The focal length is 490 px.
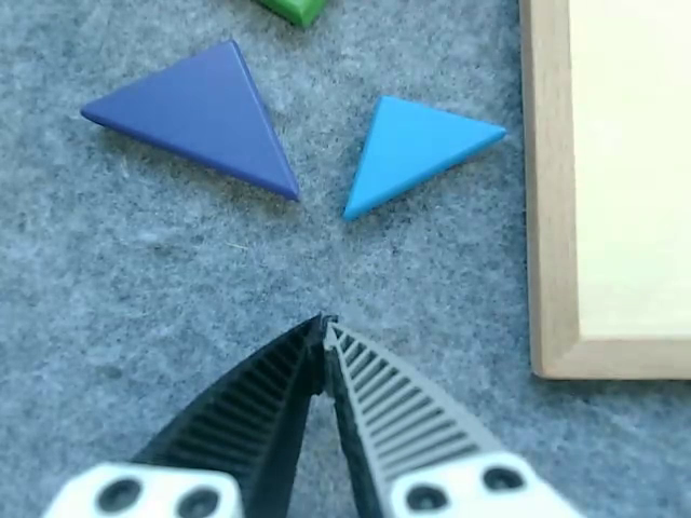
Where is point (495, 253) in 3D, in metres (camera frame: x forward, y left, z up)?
(0.131, -0.040, 0.002)

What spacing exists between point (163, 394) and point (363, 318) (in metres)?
0.059

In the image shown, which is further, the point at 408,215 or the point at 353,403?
the point at 408,215

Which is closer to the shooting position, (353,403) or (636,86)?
(353,403)

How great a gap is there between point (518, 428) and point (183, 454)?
8.6cm

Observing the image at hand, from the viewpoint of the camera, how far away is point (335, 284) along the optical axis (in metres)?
0.134

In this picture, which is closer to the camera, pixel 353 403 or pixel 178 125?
pixel 353 403

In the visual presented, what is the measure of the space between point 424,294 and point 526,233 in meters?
0.031

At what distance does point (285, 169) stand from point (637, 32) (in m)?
0.101

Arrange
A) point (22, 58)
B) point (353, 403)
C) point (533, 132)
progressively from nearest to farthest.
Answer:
point (353, 403)
point (533, 132)
point (22, 58)

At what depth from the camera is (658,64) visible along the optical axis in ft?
0.424

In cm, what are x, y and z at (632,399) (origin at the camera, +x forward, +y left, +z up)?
(12.6, -7.4, -3.6)

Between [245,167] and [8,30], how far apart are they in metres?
0.091

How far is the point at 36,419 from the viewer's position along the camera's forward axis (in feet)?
0.446

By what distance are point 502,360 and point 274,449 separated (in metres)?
0.069

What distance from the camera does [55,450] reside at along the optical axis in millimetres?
135

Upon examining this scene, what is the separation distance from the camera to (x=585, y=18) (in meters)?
0.131

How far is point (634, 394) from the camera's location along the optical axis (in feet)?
0.414

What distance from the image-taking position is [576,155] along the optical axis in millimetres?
128

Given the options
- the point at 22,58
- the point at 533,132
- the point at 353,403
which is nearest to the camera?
the point at 353,403

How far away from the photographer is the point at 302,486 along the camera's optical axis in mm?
129

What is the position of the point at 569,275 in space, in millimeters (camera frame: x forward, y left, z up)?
(122, -56, -4)

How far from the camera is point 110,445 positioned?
0.134 meters
